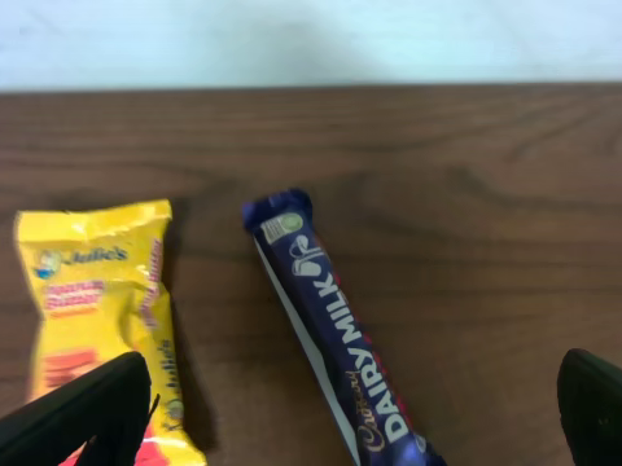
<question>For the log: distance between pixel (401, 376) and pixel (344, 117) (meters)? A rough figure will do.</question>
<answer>0.15 m</answer>
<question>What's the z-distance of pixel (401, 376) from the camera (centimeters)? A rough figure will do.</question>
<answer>20 cm</answer>
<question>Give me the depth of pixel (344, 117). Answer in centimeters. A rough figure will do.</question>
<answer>26 cm</answer>
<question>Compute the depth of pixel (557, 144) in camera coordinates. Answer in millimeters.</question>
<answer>266 mm</answer>
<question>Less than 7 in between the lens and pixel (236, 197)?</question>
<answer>no</answer>
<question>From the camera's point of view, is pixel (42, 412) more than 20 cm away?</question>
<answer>no</answer>
